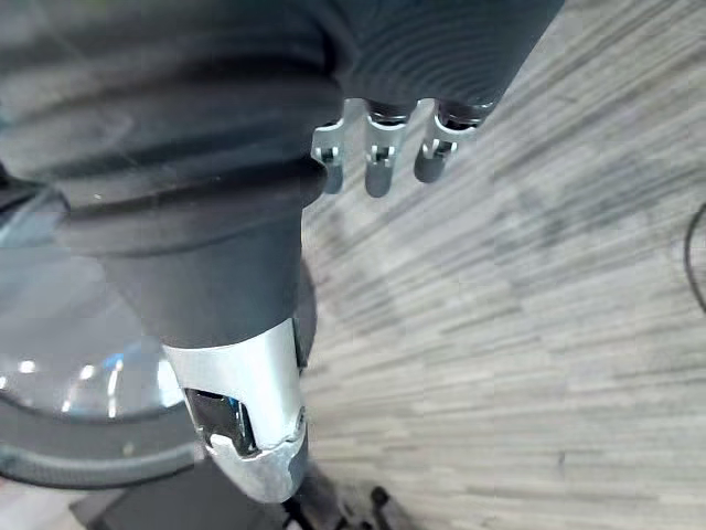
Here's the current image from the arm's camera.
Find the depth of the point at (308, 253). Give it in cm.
83.9

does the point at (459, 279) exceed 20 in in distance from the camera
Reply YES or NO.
YES.

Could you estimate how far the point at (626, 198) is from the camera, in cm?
44.6

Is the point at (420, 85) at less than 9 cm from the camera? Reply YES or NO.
YES.

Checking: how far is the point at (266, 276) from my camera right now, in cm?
7.1

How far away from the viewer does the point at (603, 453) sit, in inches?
24.6

